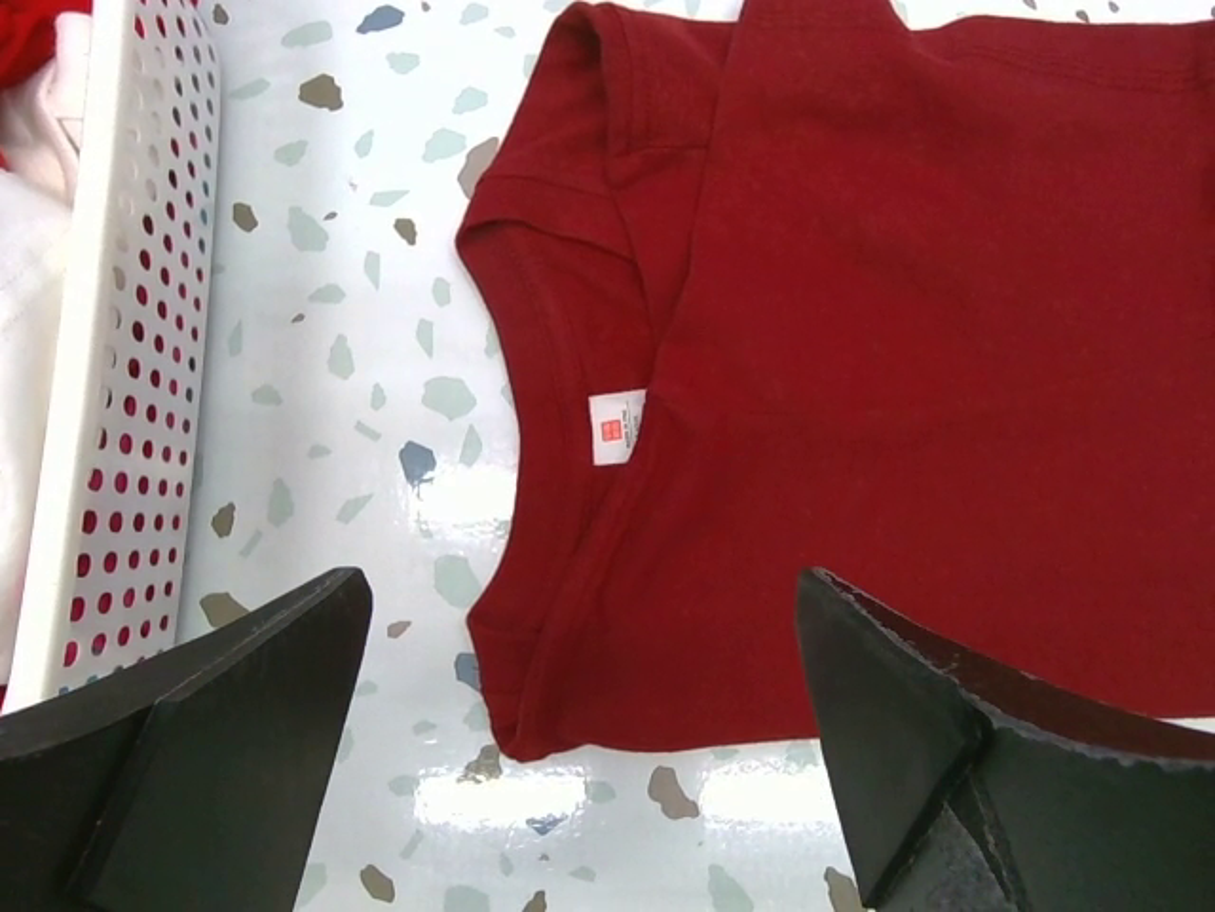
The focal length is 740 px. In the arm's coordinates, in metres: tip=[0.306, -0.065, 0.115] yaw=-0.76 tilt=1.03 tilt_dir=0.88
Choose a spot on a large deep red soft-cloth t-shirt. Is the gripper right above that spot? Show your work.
Large deep red soft-cloth t-shirt: pixel (917, 342)
Going straight down, the gripper lands at: (621, 591)
Error right in the image ≈ 0.102 m
Error up in the image ≈ 0.084 m
Image right, in the arm's axes = (cos(yaw), sin(yaw)) = (cos(-0.76), sin(-0.76)) = (0.725, -0.689)
Image up, in the arm's axes = (-sin(yaw), cos(yaw)) = (0.689, 0.725)
Move = error right × image right + error up × image up = 0.102 × (0.725, -0.689) + 0.084 × (0.689, 0.725) = (0.132, -0.009) m
Goal = tip + move = (0.306, -0.065) + (0.132, -0.009) = (0.438, -0.074) m
Length of the move = √(0.132² + (-0.009)²) = 0.132 m
Lined up (within 0.02 m)? 0.132 ≥ 0.02, so no
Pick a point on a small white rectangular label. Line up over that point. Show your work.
Small white rectangular label: pixel (614, 409)
Going straight down, the gripper lands at: (621, 591)
Error right in the image ≈ -0.003 m
Error up in the image ≈ 0.063 m
Image right, in the arm's axes = (cos(yaw), sin(yaw)) = (cos(-0.76), sin(-0.76)) = (0.725, -0.689)
Image up, in the arm's axes = (-sin(yaw), cos(yaw)) = (0.689, 0.725)
Move = error right × image right + error up × image up = -0.003 × (0.725, -0.689) + 0.063 × (0.689, 0.725) = (0.041, 0.048) m
Goal = tip + move = (0.306, -0.065) + (0.041, 0.048) = (0.347, -0.017) m
Length of the move = √(0.041² + 0.048²) = 0.063 m
Already lined up (within 0.02 m)? 0.063 ≥ 0.02, so no
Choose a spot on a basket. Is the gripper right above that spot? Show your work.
Basket: pixel (107, 550)
Going straight down, the gripper lands at: (621, 591)
Error right in the image ≈ -0.141 m
Error up in the image ≈ 0.009 m
Image right, in the arm's axes = (cos(yaw), sin(yaw)) = (cos(-0.76), sin(-0.76)) = (0.725, -0.689)
Image up, in the arm's axes = (-sin(yaw), cos(yaw)) = (0.689, 0.725)
Move = error right × image right + error up × image up = -0.141 × (0.725, -0.689) + 0.009 × (0.689, 0.725) = (-0.096, 0.104) m
Goal = tip + move = (0.306, -0.065) + (-0.096, 0.104) = (0.210, 0.039) m
Length of the move = √((-0.096)² + 0.104²) = 0.142 m
Lined up (within 0.02 m)? 0.142 ≥ 0.02, so no
